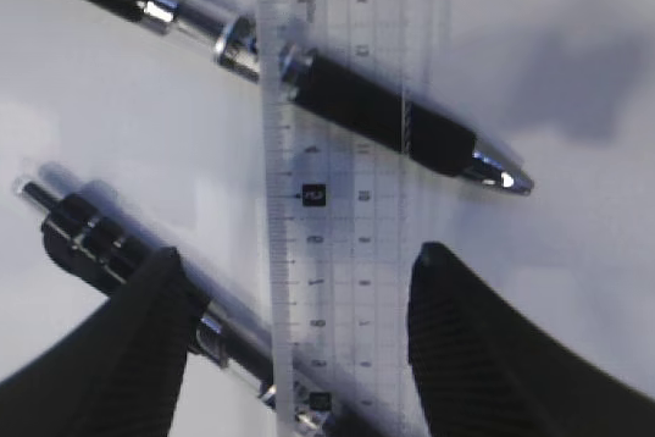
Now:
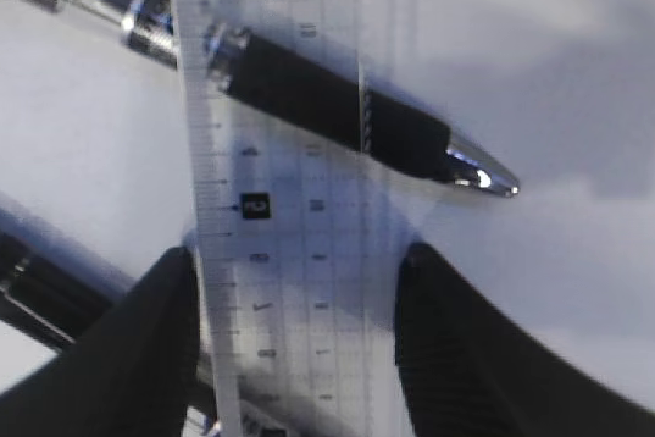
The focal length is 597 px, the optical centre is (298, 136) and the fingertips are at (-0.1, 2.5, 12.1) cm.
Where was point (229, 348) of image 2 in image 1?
[287, 318]
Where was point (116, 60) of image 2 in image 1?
[206, 74]
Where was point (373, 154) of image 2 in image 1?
[412, 154]
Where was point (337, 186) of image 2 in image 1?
[381, 179]
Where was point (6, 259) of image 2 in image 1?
[107, 236]
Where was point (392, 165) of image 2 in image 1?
[426, 165]
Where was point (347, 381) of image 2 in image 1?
[384, 350]
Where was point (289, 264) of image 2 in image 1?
[340, 245]
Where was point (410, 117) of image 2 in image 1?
[442, 125]
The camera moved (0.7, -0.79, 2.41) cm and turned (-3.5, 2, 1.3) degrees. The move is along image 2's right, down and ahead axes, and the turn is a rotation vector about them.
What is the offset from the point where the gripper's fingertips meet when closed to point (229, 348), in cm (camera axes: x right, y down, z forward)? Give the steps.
In image 1: (287, 318)
Lens distortion: small
Without the rotation = (287, 318) rotated by (3.5, -2, -1.3) degrees = (270, 279)
Disparity in y = 279 − 348 = -69 px
Pixels from centre = 279 − 136 = 143 px
Depth = (focal length × move down − pixels from centre × move ahead) ÷ disparity = (597 × (-0.79) − 143 × 2.41) ÷ (-69) = (-471.63 − 344.63) ÷ (-69) = -816.26 ÷ (-69) = 11.8 cm
Right of the camera = (x − centre x) × depth ÷ focal length = (229 − 298) × 11.8 ÷ 597 = -1.4 cm
Down from the camera = (y − centre y) × depth ÷ focal length = (348 − 136) × 11.8 ÷ 597 = 4.2 cm
From the fingertips = (right, down, depth) − fingertips = (-1.4, 4.2, 11.8) − (-0.1, 2.5, 12.1) = (-1.3, 1.7, -0.3) cm
Would the fingertips close on that exact spot? maybe
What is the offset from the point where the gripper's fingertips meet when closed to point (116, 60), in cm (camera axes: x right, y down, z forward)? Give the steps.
In image 1: (206, 74)
Lens distortion: small
Without the rotation = (206, 74) rotated by (3.5, -2, -1.3) degrees = (182, 39)
Disparity in x = 182 − 116 = 66 px
Pixels from centre = 182 − 298 = -116 px
Depth = (focal length × move right − pixels from centre × move ahead) ÷ disparity = (597 × 0.7 − (-116) × 2.41) ÷ 66 = (417.9 − (-279.56)) ÷ 66 = 697.46 ÷ 66 = 10.6 cm
Right of the camera = (x − centre x) × depth ÷ focal length = (116 − 298) × 10.6 ÷ 597 = -3.2 cm
Down from the camera = (y − centre y) × depth ÷ focal length = (60 − 136) × 10.6 ÷ 597 = -1.3 cm
From the fingertips = (right, down, depth) − fingertips = (-3.2, -1.3, 10.6) − (-0.1, 2.5, 12.1) = (-3.1, -3.8, -1.5) cm
Would the fingertips close on that exact spot? no
